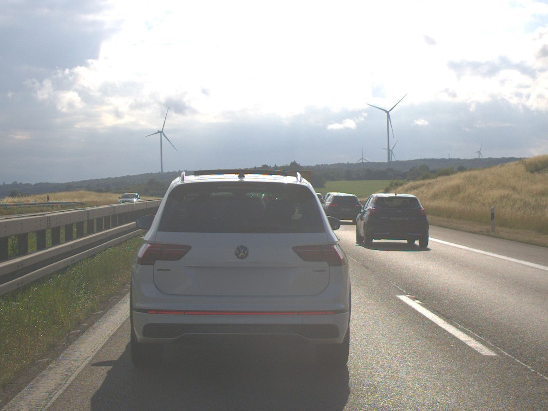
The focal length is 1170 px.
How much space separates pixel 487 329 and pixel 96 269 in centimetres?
586

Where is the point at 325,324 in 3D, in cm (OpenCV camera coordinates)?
(39, 91, 903)

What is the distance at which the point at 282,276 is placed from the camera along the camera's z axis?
29.3 ft

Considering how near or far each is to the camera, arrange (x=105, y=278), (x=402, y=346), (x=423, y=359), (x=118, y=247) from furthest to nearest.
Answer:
(x=118, y=247)
(x=105, y=278)
(x=402, y=346)
(x=423, y=359)

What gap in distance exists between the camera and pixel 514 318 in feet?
46.2

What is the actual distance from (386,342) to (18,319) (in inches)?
143

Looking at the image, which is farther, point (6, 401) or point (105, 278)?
point (105, 278)

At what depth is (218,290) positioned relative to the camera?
894 centimetres

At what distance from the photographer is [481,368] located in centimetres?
1005

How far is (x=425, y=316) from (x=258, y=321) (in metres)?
5.85

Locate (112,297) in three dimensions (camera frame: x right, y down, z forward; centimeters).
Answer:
(-222, 126, 1614)

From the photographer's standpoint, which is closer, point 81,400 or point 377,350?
point 81,400

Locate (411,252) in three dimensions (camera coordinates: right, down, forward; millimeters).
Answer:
(3348, 1143, 28503)

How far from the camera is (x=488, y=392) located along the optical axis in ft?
29.2

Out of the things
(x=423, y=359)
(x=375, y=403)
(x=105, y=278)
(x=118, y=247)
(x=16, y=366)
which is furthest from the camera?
(x=118, y=247)

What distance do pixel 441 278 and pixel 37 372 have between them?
11602 millimetres

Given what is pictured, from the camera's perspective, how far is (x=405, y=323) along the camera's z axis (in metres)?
13.5

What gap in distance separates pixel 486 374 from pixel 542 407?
151 centimetres

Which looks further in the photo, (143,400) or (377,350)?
(377,350)

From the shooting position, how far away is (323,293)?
353 inches

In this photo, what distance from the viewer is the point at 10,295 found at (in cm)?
1156

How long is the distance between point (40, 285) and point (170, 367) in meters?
4.71

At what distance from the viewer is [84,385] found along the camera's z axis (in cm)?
908
